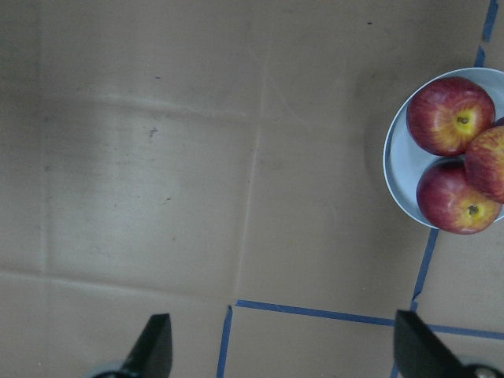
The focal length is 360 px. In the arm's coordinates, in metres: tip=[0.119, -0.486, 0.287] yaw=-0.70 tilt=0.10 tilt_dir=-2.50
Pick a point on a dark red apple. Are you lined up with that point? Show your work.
Dark red apple: at (485, 150)
Going straight down, the gripper lands at: (269, 193)
Error right in the image ≈ 0.201 m
Error up in the image ≈ 0.057 m
Image right, in the arm's axes = (cos(yaw), sin(yaw)) = (cos(-0.70), sin(-0.70)) = (0.765, -0.644)
Image up, in the arm's axes = (-sin(yaw), cos(yaw)) = (0.644, 0.765)
Move = error right × image right + error up × image up = 0.201 × (0.765, -0.644) + 0.057 × (0.644, 0.765) = (0.190, -0.086) m
New position = tip + move = (0.119, -0.486) + (0.190, -0.086) = (0.309, -0.572) m
Length of the move = √(0.190² + (-0.086)²) = 0.209 m
Lined up (within 0.02 m)? 0.209 ≥ 0.02, so no
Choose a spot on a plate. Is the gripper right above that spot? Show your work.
Plate: at (405, 161)
Going straight down, the gripper lands at: (269, 193)
Error right in the image ≈ 0.154 m
Error up in the image ≈ 0.039 m
Image right, in the arm's axes = (cos(yaw), sin(yaw)) = (cos(-0.70), sin(-0.70)) = (0.765, -0.644)
Image up, in the arm's axes = (-sin(yaw), cos(yaw)) = (0.644, 0.765)
Move = error right × image right + error up × image up = 0.154 × (0.765, -0.644) + 0.039 × (0.644, 0.765) = (0.143, -0.069) m
New position = tip + move = (0.119, -0.486) + (0.143, -0.069) = (0.262, -0.555) m
Length of the move = √(0.143² + (-0.069)²) = 0.159 m
Lined up (within 0.02 m)? 0.159 ≥ 0.02, so no
